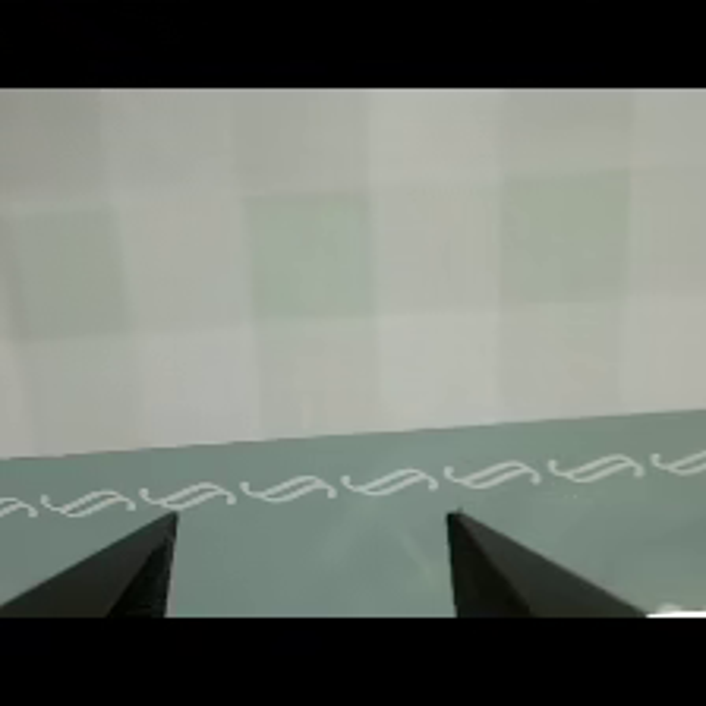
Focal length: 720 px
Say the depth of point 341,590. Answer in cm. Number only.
28.1
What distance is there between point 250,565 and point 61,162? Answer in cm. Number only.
15.9
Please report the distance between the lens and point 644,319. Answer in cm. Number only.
25.5
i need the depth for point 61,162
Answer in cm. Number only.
23.7
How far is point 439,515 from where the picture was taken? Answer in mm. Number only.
275
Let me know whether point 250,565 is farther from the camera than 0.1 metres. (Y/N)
Y
